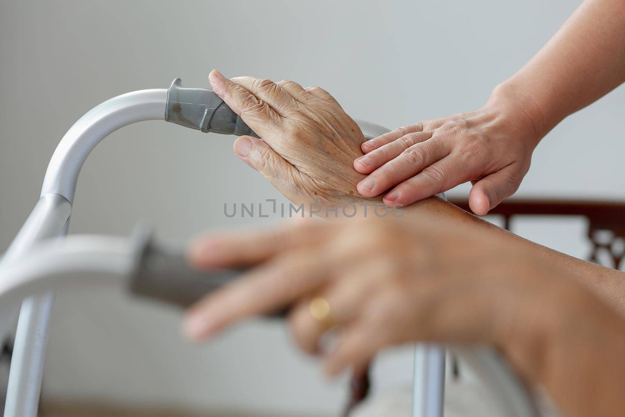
the grey rubber handle grip at column 177, row 278, width
The real-world width of the grey rubber handle grip at column 177, row 278 is close to 29 millimeters.
